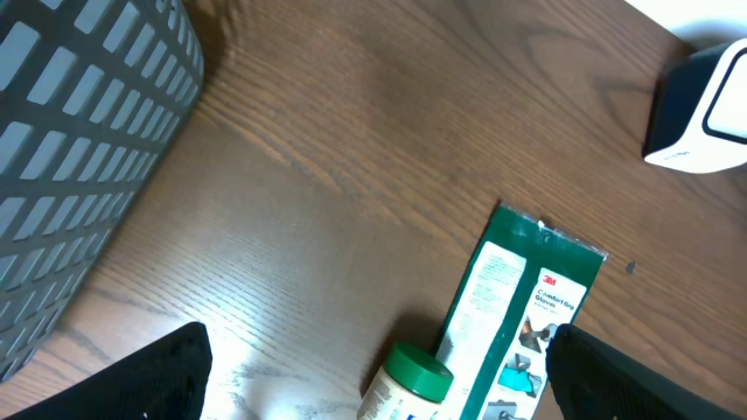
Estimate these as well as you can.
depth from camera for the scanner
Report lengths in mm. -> 368 millimeters
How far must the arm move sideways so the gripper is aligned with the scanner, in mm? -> Right by 322 millimeters
